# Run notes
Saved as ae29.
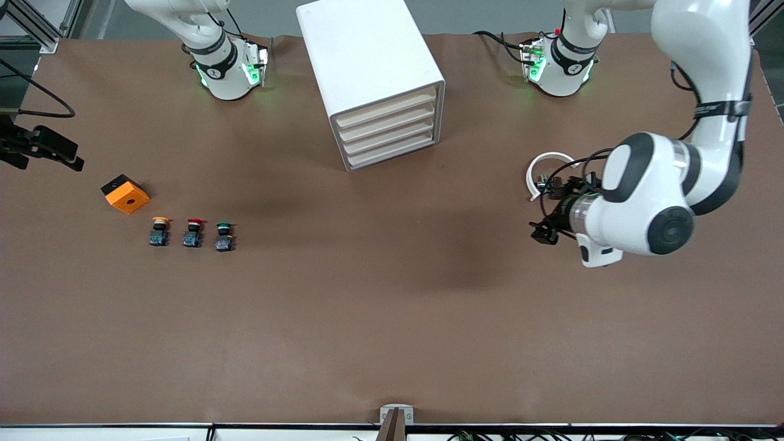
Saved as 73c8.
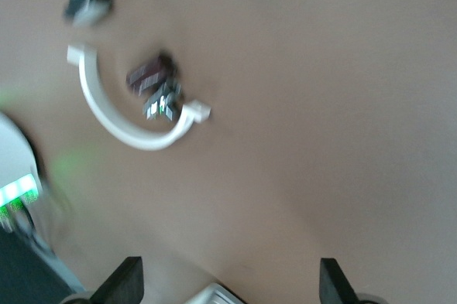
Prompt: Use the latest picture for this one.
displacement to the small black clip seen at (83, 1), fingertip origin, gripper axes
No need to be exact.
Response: 0.17 m to the left, 0.22 m up, 0.18 m forward

